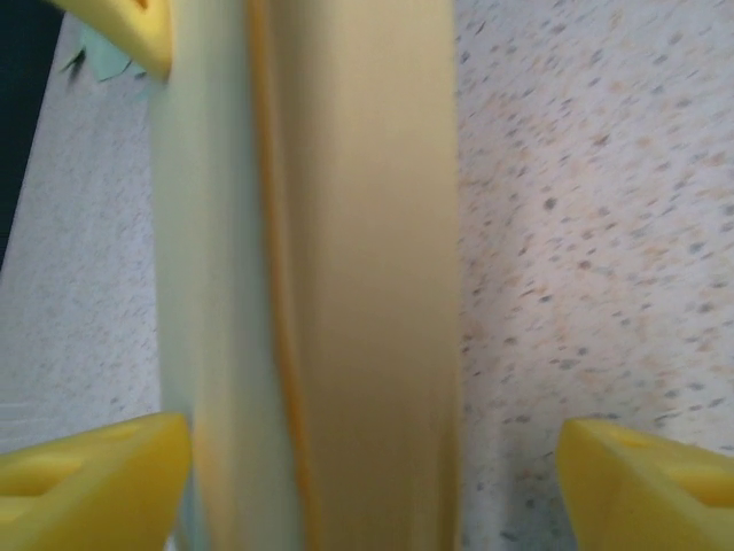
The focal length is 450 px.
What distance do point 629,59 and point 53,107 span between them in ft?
1.64

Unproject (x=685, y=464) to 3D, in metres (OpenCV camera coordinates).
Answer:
(0.050, 0.030, 0.069)

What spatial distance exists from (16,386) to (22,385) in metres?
0.01

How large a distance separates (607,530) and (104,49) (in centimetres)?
46.5

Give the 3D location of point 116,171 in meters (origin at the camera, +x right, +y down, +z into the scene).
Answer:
(-0.187, -0.077, 0.330)

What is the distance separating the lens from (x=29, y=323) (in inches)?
14.84

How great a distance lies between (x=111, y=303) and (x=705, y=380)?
32.1 cm

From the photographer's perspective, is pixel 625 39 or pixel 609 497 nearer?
pixel 609 497

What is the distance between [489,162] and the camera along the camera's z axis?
0.523ft

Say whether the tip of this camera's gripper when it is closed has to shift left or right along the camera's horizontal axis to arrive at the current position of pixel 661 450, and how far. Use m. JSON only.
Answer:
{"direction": "right", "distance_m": 0.048}

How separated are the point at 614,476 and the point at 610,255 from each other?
3.05 inches

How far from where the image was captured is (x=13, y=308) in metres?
0.41

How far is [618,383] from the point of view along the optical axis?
125 millimetres

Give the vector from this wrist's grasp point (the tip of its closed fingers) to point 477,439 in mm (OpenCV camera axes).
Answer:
(35, 19, 52)

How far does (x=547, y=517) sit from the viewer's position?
13.0 cm

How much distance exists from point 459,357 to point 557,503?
5.1cm

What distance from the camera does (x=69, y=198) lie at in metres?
0.37

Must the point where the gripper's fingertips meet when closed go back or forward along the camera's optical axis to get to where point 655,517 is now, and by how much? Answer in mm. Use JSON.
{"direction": "back", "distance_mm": 31}

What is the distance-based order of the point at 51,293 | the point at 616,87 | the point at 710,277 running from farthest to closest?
1. the point at 51,293
2. the point at 616,87
3. the point at 710,277

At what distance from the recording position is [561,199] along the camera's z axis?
0.468ft

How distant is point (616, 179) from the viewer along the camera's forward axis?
134 mm

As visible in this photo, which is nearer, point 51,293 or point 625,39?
point 625,39

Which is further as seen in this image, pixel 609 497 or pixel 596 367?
pixel 596 367

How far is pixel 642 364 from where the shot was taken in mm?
122

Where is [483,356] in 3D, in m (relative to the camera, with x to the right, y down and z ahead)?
(0.039, 0.027, 0.149)

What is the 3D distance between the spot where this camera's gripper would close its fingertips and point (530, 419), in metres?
0.07

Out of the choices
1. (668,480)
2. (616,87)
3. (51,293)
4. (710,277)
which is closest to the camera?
(668,480)
